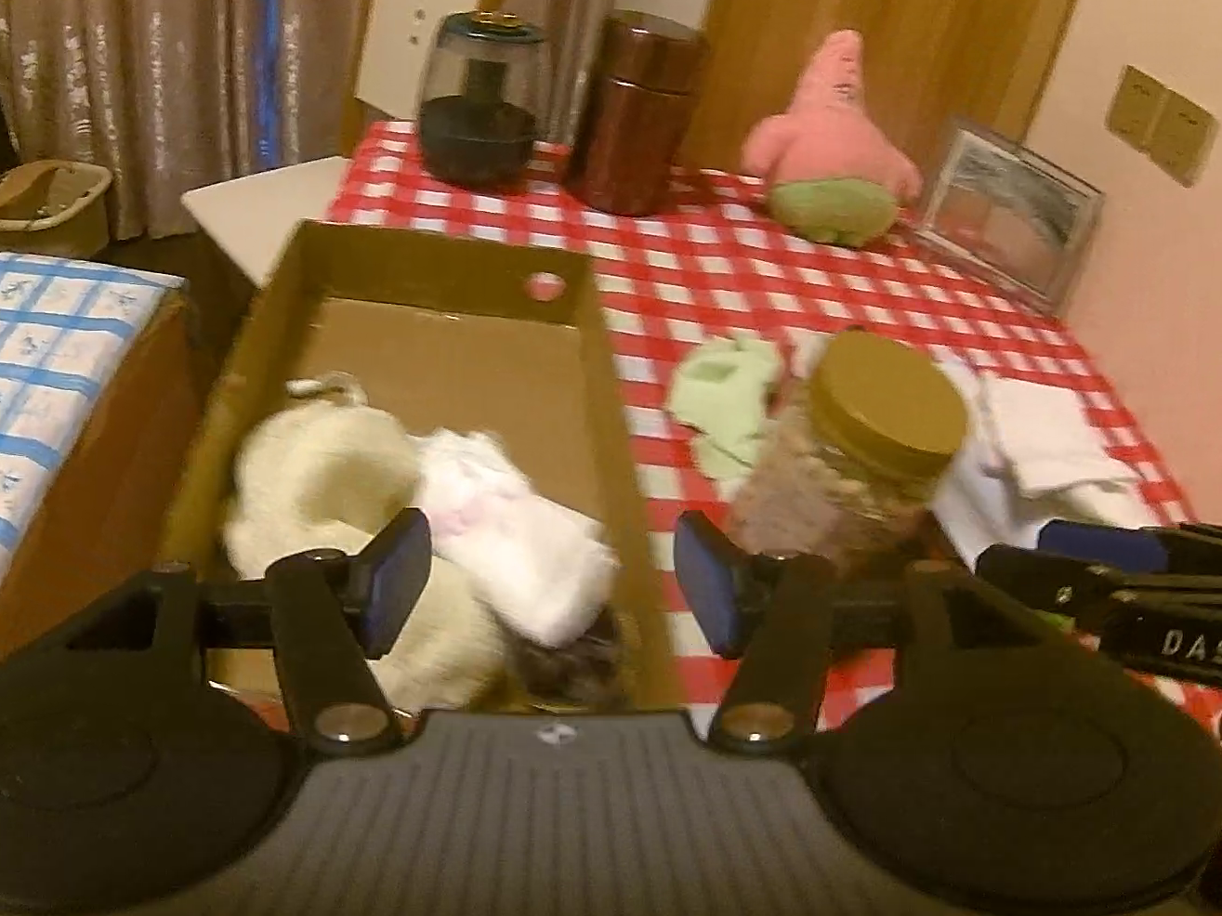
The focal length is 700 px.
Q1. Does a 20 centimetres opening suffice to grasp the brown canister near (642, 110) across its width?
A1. yes

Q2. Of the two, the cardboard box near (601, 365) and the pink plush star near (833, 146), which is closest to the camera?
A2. the cardboard box

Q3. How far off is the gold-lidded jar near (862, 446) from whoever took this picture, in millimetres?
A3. 301 millimetres

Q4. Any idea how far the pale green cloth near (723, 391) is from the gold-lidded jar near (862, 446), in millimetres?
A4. 199 millimetres

